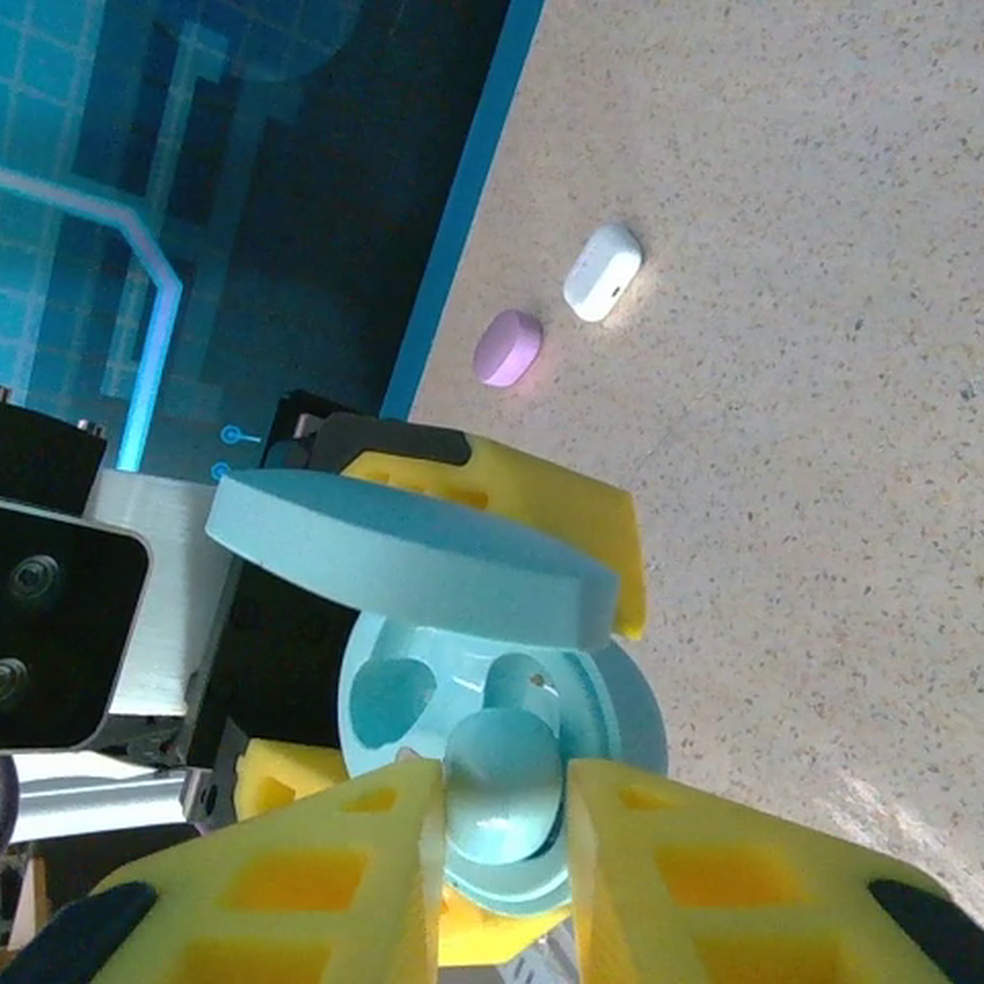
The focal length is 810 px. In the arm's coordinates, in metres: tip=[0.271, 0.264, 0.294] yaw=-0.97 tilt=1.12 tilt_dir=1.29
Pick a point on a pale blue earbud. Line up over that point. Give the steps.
Pale blue earbud: at (501, 790)
Going straight down, the gripper lands at: (504, 798)
Gap right in the picture: about 0.001 m
Gap up in the picture: about 0.001 m
Picture right, in the arm's axes = (cos(yaw), sin(yaw)) = (cos(-0.97), sin(-0.97)) = (0.565, -0.825)
Picture up, in the arm's axes = (-sin(yaw), cos(yaw)) = (0.825, 0.565)
Move = gap right * picture right + gap up * picture up = 0.001 * (0.565, -0.825) + 0.001 * (0.825, 0.565) = (0.001, 0.000) m
Target = tip + move = (0.271, 0.264) + (0.001, 0.000) = (0.272, 0.264) m
Distance to move = sqrt(0.001^2 + 0.000^2) = 0.001 m
Lined up to begin with (within 0.02 m)? 0.001 < 0.02, so yes
